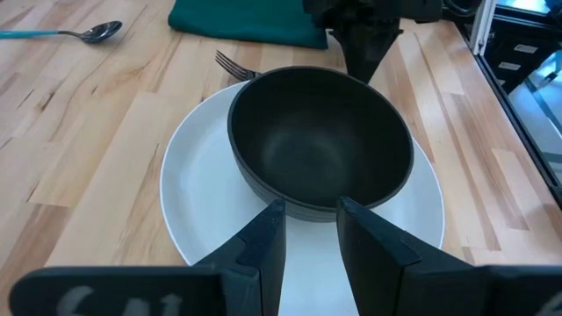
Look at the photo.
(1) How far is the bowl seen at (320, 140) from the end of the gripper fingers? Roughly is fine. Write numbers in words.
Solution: Nineteen centimetres.
